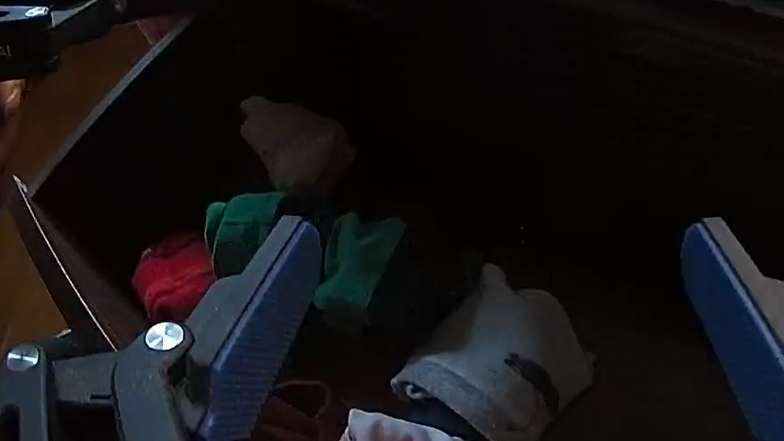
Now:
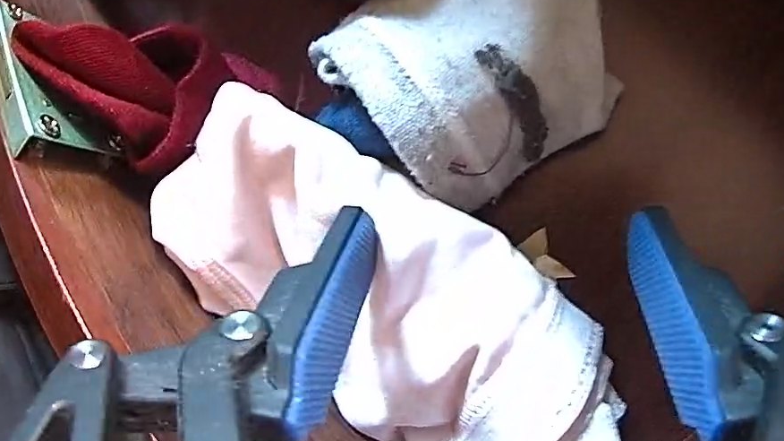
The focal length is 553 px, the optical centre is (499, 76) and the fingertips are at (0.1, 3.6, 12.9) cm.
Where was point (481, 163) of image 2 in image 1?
[524, 421]
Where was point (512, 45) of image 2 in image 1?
[524, 351]
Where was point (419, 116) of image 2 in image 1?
[482, 404]
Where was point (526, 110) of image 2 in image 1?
[544, 386]
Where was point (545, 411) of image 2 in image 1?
out of view
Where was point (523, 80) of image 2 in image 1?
[537, 369]
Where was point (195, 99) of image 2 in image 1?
[330, 423]
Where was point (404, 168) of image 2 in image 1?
[480, 435]
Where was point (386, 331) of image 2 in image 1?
out of view
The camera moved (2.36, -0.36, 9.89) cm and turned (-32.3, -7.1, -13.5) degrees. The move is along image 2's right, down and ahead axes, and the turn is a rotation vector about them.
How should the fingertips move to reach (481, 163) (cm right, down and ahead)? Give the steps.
Same point in image 1: (524, 421)
Lens distortion: too large to triangulate
Depth ≈ 14.0 cm
Right of the camera = (x - centre x) × depth / focal length = (481 - 499) × 14.0 / 553 = -0.5 cm
Down from the camera = (y - centre y) × depth / focal length = (163 - 76) × 14.0 / 553 = 2.2 cm
Offset = (right, down, depth) - fingertips = (-0.5, 2.2, 14.0) - (0.1, 3.6, 12.9) = (-0.6, -1.4, 1.1) cm
Between the fingers? maybe
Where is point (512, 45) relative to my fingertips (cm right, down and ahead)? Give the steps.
Same point in image 1: (524, 351)
Lens distortion: too large to triangulate
Depth ≈ 13.8 cm
Right of the camera = (x - centre x) × depth / focal length = (512 - 499) × 13.8 / 553 = 0.3 cm
Down from the camera = (y - centre y) × depth / focal length = (45 - 76) × 13.8 / 553 = -0.8 cm
Offset = (right, down, depth) - fingertips = (0.3, -0.8, 13.8) - (0.1, 3.6, 12.9) = (0.2, -4.4, 0.9) cm
Between the fingers? no
